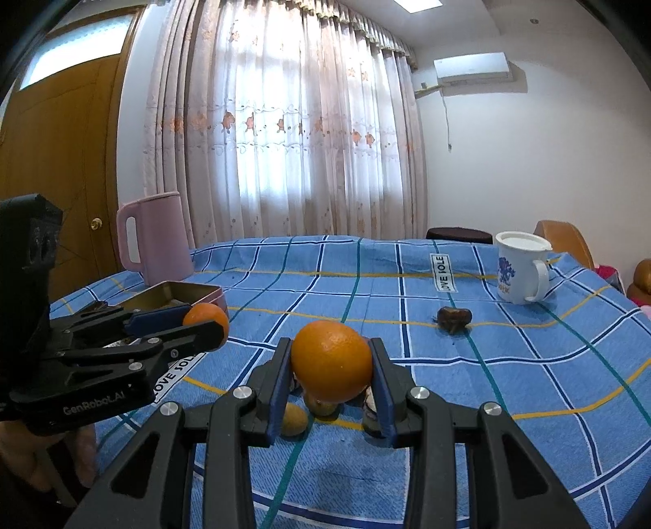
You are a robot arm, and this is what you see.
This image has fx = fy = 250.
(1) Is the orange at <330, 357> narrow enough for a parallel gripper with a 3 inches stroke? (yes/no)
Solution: Yes
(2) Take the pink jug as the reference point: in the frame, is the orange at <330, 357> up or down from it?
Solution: Down
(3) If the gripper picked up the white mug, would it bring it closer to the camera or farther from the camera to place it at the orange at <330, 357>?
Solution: Closer
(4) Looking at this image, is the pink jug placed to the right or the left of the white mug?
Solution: Left
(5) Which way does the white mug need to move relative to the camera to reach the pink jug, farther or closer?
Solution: Farther
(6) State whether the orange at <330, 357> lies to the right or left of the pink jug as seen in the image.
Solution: Right
